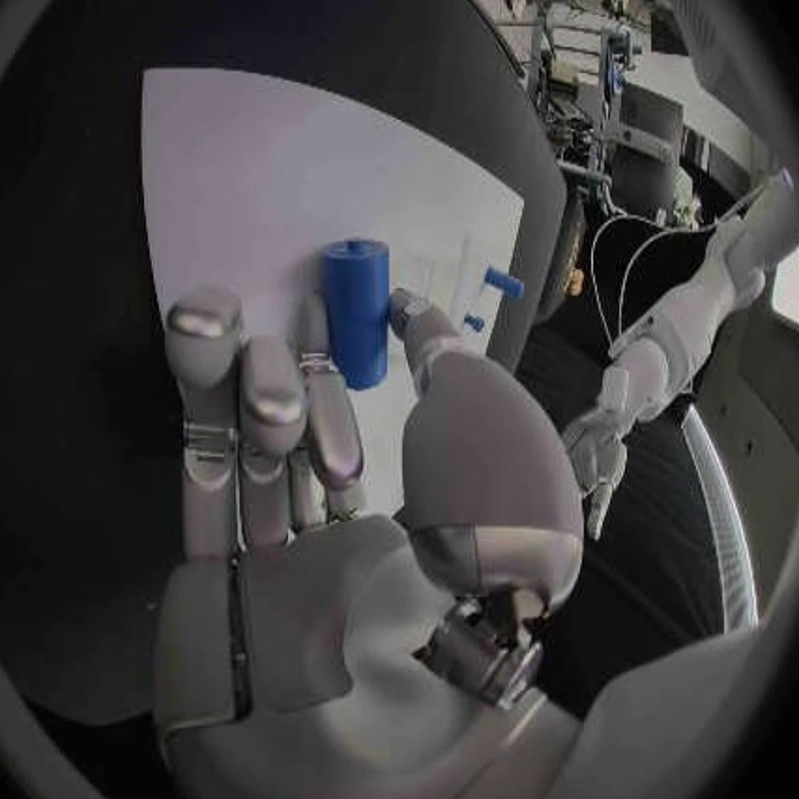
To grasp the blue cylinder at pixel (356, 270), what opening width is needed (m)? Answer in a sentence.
From the image, the width of the blue cylinder at pixel (356, 270) is estimated at 0.029 meters.

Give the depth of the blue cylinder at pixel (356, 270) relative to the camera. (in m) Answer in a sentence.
The blue cylinder at pixel (356, 270) appears at a camera distance of 0.108 meters.

